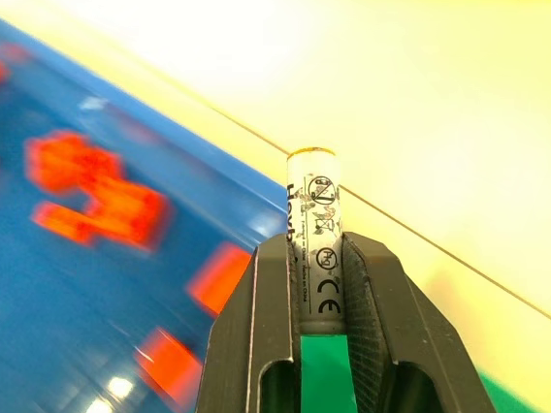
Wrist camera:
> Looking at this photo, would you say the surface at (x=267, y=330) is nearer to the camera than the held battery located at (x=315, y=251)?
Yes.
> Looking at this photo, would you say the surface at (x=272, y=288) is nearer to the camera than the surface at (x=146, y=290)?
Yes.
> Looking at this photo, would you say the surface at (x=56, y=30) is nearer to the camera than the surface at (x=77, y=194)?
No.
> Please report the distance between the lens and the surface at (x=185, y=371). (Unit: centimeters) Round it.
17 centimeters.
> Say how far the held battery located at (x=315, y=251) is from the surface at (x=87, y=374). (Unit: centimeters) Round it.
15 centimeters.
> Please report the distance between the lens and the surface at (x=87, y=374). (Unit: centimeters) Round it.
18 centimeters.
